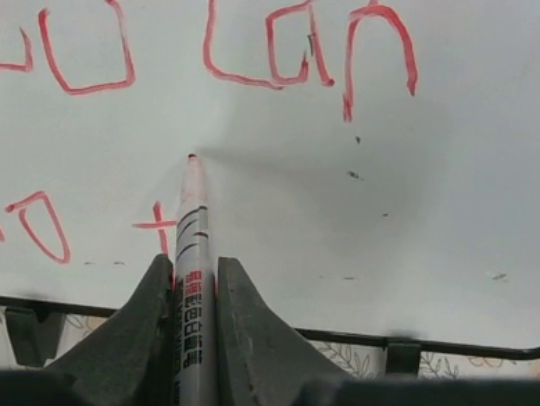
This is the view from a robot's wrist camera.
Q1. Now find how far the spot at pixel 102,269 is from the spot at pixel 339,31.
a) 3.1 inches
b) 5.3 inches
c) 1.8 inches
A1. b)

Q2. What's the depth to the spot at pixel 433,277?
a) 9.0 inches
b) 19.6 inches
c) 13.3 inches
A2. a)

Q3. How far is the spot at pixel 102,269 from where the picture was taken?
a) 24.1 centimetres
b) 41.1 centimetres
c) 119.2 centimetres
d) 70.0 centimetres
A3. a)

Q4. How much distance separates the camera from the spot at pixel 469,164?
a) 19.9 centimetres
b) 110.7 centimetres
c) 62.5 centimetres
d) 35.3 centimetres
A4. a)

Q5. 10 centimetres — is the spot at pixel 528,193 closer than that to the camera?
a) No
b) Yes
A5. a)

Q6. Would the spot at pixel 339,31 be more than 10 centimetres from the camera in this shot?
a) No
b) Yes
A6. b)

